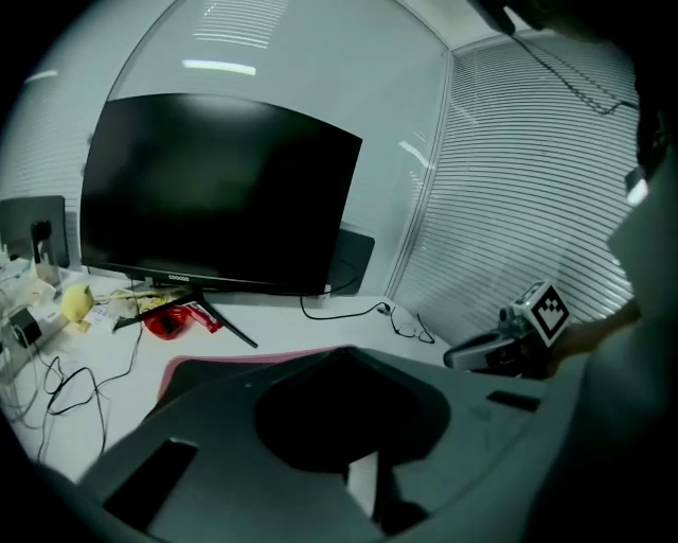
> Give me the range from the camera to the spot seen at [207, 374]. (Unit: mm)
188
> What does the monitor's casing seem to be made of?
It seems to be made of black plastic.
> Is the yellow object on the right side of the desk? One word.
No
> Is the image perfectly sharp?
No, it looks somewhat soft and blurry.
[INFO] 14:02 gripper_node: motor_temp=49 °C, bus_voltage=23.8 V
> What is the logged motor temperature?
The logged motor temperature is 49 °C.
